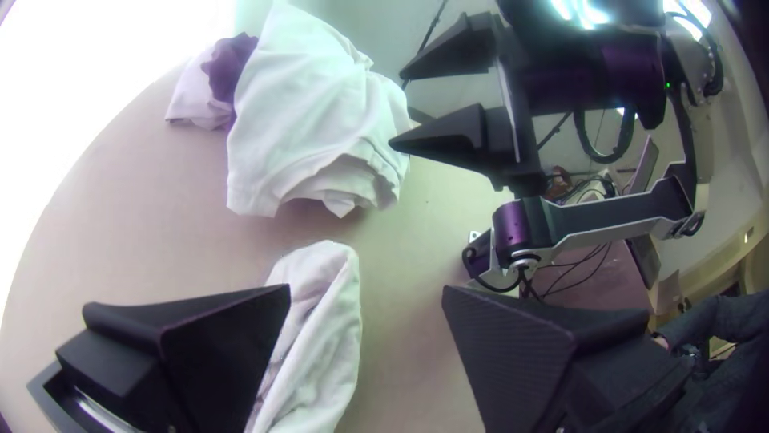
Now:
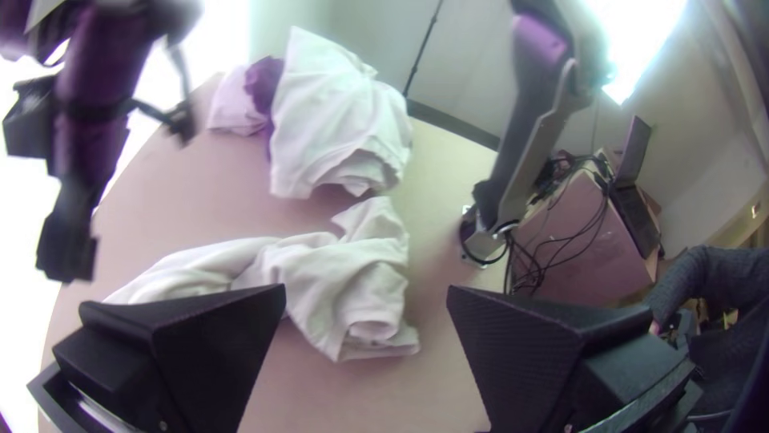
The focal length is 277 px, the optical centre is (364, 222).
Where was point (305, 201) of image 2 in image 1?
[270, 221]
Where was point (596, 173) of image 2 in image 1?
[604, 195]
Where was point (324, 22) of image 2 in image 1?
[316, 12]
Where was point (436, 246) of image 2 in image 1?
[437, 280]
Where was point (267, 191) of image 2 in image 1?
[225, 204]
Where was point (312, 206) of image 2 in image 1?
[280, 228]
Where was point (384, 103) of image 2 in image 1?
[380, 96]
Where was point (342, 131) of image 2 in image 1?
[324, 129]
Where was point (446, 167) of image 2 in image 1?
[450, 182]
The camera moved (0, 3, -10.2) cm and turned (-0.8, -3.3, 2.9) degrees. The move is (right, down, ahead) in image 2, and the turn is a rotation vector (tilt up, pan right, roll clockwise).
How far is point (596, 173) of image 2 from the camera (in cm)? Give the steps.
Same point in image 1: (604, 195)
Lens distortion: too large to triangulate
Estimated depth ≈ 62.3 cm
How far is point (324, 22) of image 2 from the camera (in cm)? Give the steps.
Same point in image 1: (316, 12)
Lens distortion: too large to triangulate
Estimated depth ≈ 134.5 cm
